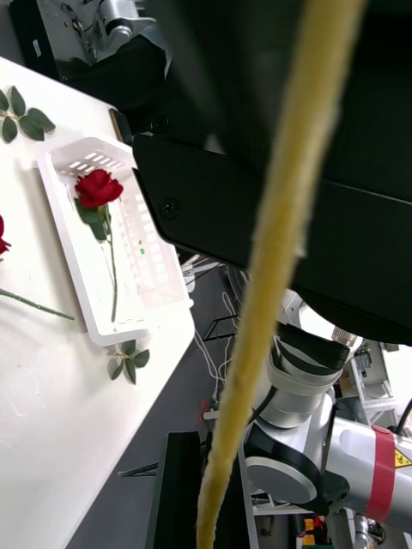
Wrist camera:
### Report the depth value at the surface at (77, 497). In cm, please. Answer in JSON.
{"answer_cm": 49.1}

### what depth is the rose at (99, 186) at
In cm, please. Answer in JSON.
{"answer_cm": 63.5}

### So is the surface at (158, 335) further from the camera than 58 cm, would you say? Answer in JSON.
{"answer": true}

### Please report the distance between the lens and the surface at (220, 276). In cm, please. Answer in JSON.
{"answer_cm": 424.9}

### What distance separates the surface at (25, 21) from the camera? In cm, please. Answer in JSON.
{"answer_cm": 179.1}

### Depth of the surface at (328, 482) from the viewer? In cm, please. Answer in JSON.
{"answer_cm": 34.2}

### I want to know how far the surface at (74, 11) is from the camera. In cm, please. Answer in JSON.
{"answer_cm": 244.4}

